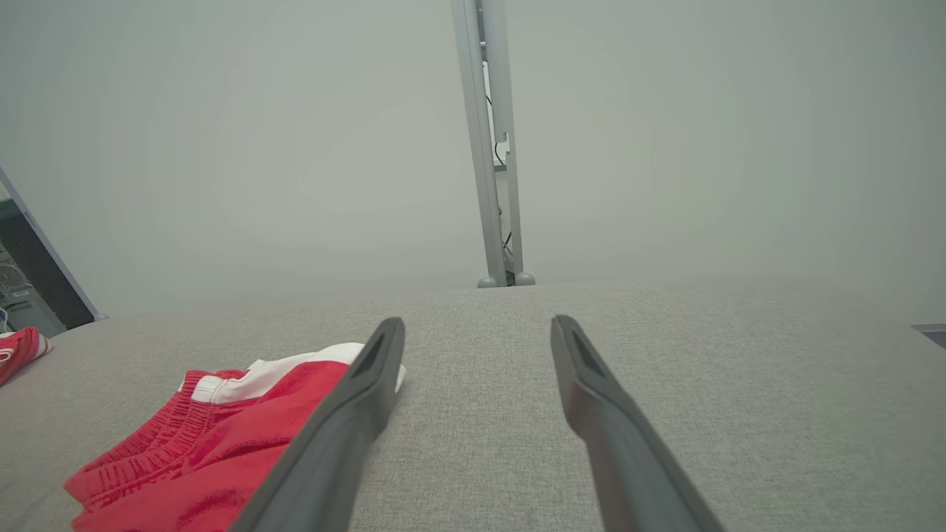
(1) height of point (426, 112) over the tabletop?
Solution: 18.9 cm.
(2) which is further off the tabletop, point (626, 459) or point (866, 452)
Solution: Point (626, 459).
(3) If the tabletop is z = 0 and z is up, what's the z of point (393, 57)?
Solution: 27.2 cm.
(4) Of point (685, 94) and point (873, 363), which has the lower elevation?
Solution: Point (873, 363).
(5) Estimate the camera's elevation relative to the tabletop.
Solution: 19.0 cm.
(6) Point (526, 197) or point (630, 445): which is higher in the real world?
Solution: Point (630, 445).
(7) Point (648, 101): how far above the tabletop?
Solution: 16.7 cm.
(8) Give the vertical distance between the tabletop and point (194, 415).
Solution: 3.6 cm.
